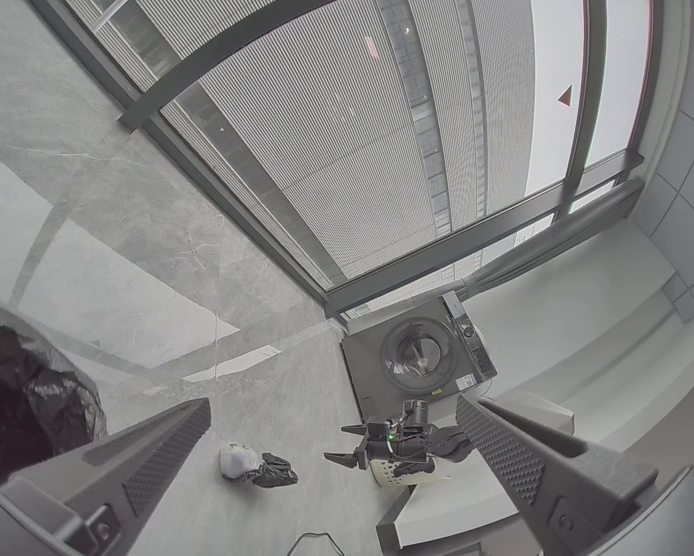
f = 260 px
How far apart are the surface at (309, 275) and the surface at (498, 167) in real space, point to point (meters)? ~1.27 m
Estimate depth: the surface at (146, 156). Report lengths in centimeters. ~61 cm
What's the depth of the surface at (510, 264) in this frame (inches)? ~68 in
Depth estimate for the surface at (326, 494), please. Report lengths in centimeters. ~76 cm
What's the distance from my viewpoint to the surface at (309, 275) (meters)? ~1.55 m
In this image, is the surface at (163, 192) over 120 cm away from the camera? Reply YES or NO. NO
